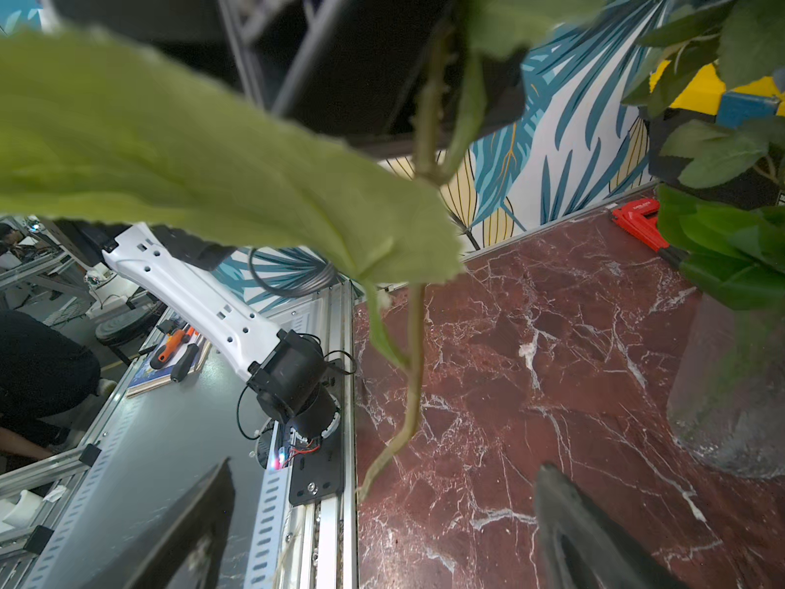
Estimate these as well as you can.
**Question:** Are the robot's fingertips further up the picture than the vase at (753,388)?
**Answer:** No.

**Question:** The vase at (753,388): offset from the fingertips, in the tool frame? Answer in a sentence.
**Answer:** You'd move 0.257 meters to the right, 0.071 meters down and 0.116 meters forward.

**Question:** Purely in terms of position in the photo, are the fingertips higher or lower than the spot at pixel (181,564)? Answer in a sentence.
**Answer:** The fingertips are higher in the photo.

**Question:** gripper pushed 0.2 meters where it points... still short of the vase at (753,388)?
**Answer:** No

